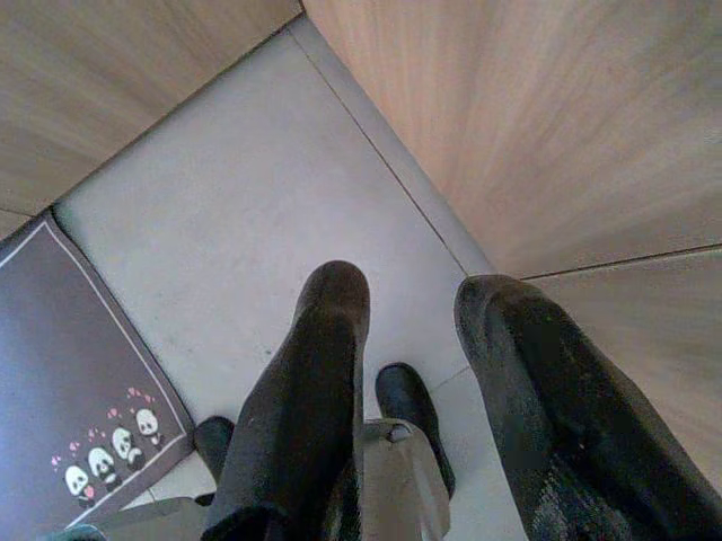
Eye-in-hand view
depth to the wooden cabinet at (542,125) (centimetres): 21.7
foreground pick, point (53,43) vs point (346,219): point (53,43)
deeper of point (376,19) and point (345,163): point (345,163)
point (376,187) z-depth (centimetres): 67.2
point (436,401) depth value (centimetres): 64.1
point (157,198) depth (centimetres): 71.7
